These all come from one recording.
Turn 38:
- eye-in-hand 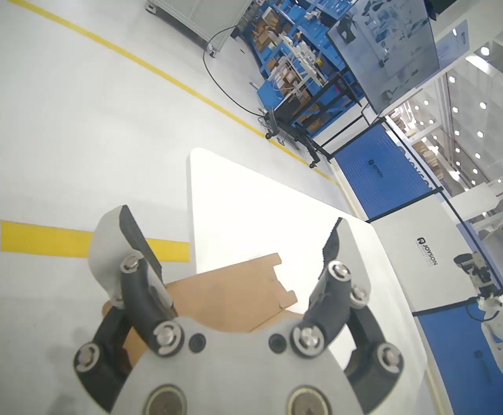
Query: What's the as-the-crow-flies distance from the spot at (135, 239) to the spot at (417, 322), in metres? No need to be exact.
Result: 3.7 metres
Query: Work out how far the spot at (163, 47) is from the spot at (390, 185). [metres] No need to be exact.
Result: 3.6 metres
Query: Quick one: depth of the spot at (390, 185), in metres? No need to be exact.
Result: 2.9 metres
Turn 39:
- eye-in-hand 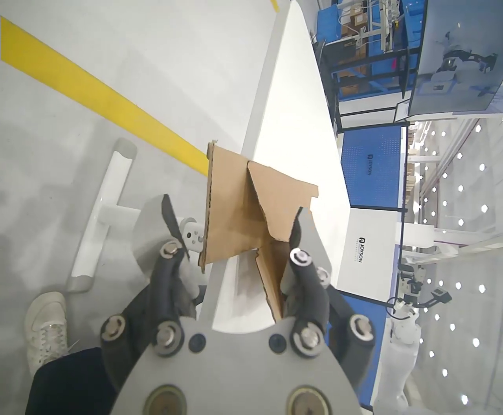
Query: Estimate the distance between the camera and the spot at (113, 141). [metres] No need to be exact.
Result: 0.6 metres
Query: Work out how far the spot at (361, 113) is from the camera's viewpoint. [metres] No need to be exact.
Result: 2.9 metres
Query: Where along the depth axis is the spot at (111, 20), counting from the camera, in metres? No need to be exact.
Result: 0.5 metres
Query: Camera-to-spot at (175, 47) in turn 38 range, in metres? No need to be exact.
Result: 1.8 metres
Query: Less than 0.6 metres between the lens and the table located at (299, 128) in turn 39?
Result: yes
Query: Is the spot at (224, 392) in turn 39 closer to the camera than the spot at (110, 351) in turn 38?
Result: yes
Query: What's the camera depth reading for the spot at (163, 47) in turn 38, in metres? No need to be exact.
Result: 1.7 metres
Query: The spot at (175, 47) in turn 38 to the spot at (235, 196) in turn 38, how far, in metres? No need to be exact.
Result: 2.3 metres
